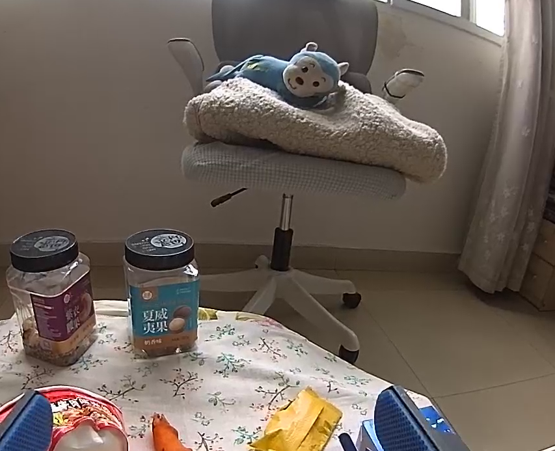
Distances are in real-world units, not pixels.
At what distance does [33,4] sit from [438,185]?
5.533 feet

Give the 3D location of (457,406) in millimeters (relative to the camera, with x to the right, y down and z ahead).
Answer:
(473, 431, 870)

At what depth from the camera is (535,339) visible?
1.24m

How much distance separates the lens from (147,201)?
136.3 centimetres

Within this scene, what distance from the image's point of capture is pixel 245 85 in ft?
2.71

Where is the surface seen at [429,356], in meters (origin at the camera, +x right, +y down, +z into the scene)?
(0.455, 0.362, 1.067)

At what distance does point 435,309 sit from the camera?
1.36 m

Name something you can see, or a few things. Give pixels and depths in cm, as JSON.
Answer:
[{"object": "yellow packet", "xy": [297, 428], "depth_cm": 40.5}, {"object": "red noodle bowl", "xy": [79, 428], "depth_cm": 28.7}, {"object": "office chair", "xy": [287, 164], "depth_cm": 78.0}]

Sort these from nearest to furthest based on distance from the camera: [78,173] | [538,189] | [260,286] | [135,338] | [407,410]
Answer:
[407,410], [135,338], [260,286], [78,173], [538,189]

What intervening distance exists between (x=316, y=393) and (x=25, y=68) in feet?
4.37

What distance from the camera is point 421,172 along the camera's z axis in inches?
32.19

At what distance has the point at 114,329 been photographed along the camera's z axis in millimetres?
561

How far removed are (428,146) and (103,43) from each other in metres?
1.05

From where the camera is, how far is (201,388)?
0.47 m

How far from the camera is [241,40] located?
1.11 m

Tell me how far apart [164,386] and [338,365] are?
0.957ft

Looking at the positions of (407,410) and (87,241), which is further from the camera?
(87,241)

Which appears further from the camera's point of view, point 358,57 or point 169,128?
point 169,128
